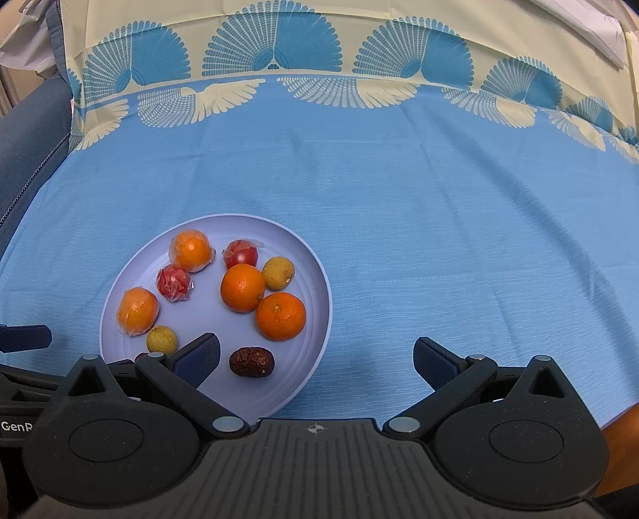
Can you tell me whether pixel <453, 400> or pixel <127, 103> is closer to the camera?
A. pixel <127, 103>
B. pixel <453, 400>
B. pixel <453, 400>
How far is pixel <270, 351> from where the picture was taken?
A. 20.4 cm
B. 44.1 cm
A. 20.4 cm
Please identify which of pixel <269, 95> and pixel <406, 289> is nearest the camera.
A. pixel <269, 95>
B. pixel <406, 289>
B. pixel <406, 289>
Please tell me whether pixel <178, 284> or pixel <290, 138> is farther from the camera.
A. pixel <290, 138>
B. pixel <178, 284>
A. pixel <290, 138>
Please give distance of pixel <290, 138> from pixel <406, 289>.
A. 55.2 cm
B. 12.7 cm
C. 6.1 cm
D. 26.5 cm
D. 26.5 cm
